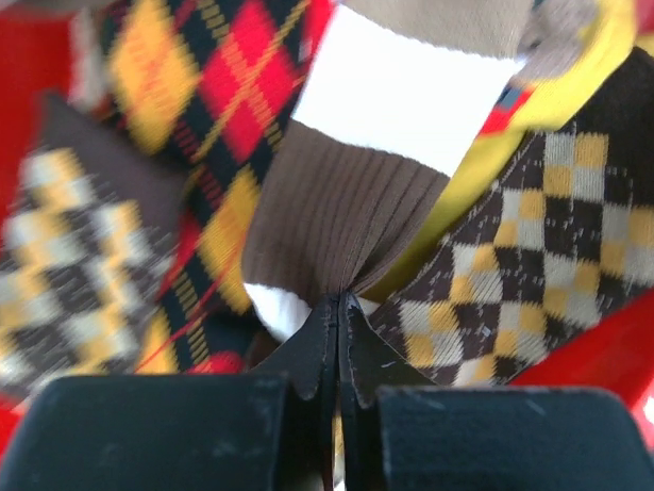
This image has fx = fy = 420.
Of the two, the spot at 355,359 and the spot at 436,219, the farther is the spot at 436,219.
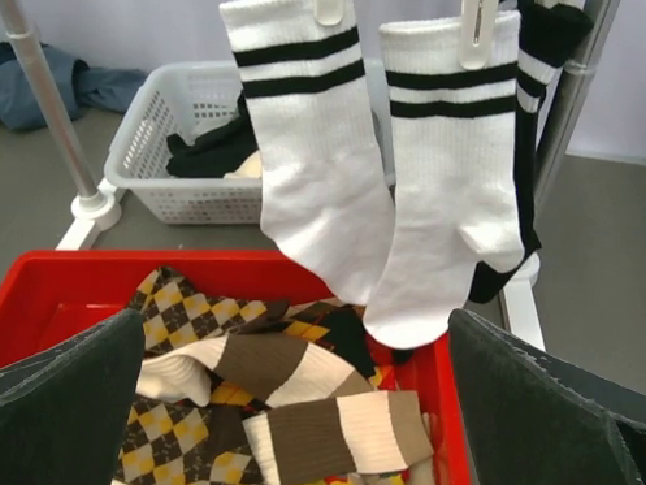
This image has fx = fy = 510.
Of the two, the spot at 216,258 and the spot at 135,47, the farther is the spot at 135,47.
